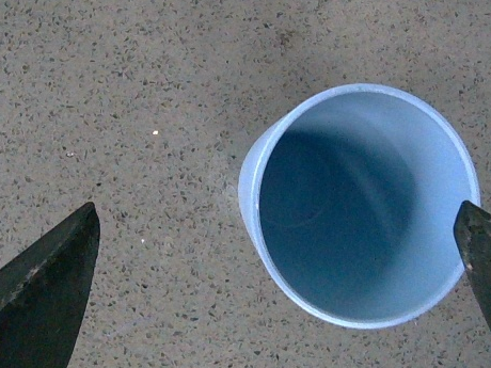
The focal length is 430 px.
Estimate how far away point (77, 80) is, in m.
0.23
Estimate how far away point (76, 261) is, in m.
0.09
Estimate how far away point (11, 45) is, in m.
0.23
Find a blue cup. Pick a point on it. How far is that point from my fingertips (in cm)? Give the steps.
Where the fingertips would meet: pixel (269, 217), depth ~ 10.2 cm
Blue cup: pixel (352, 190), depth ~ 22.4 cm
Ahead = object depth - fingertip depth = 22.4 - 10.2 = 12.2 cm
Right of the fingertips ~ 5.5 cm
Down from the fingertips ~ 1.2 cm
Distance = sqrt(ahead**2 + right**2 + down**2) = sqrt(12.2**2 + 5.5**2 + 1.2**2) = 13.4 cm
